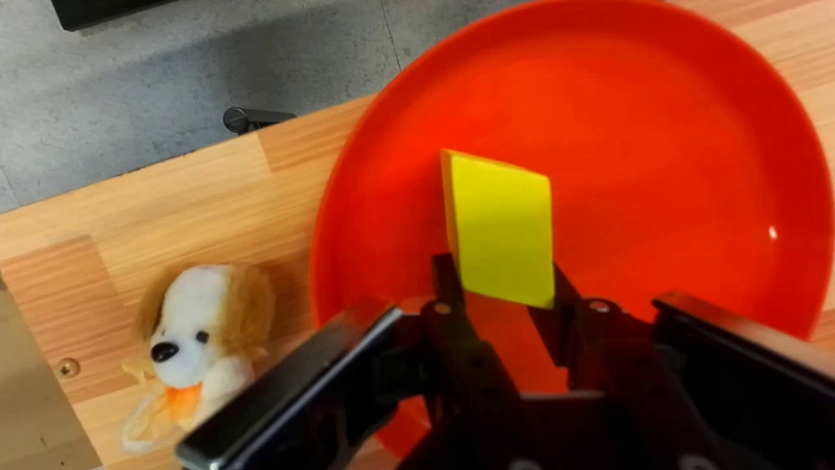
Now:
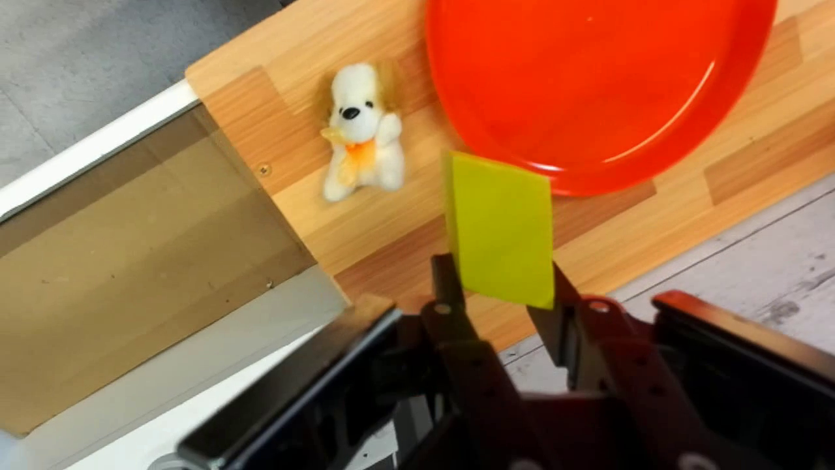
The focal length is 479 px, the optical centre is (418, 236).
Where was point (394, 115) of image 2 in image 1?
[235, 358]
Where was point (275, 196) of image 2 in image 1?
[77, 405]
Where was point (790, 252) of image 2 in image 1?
out of view
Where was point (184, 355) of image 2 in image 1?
out of view
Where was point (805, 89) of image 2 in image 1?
out of view
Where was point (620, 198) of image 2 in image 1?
out of view
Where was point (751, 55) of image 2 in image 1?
hidden
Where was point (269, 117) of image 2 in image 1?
[88, 303]
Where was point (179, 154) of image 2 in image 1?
hidden
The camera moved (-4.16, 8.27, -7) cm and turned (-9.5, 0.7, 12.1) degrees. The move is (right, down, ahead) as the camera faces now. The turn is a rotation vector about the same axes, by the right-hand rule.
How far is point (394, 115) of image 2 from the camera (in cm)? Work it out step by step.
In image 1: (235, 358)
Lens distortion: small
Corrected for the turn = (235, 358) rotated by (9.5, -0.7, -12.1) degrees = (255, 312)
Disparity in y = 312 − 115 = 197 px
Pixels from centre = 312 − 236 = 76 px
Depth = (focal length × move down − pixels from centre × move ahead) / disparity = (479 × 8.27 − 76 × (-7)) / 197 = (3961.33 − (-532)) / 197 = 4493.33 / 197 = 22.8 cm
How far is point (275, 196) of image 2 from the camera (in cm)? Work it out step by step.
In image 1: (77, 405)
Lens distortion: small
Corrected for the turn = (77, 405) rotated by (9.5, -0.7, -12.1) degrees = (120, 385)
Disparity in y = 385 − 196 = 189 px
Pixels from centre = 385 − 236 = 149 px
Depth = (focal length × move down − pixels from centre × move ahead) / disparity = (479 × 8.27 − 149 × (-7)) / 189 = (3961.33 − (-1043)) / 189 = 5004.33 / 189 = 26.5 cm
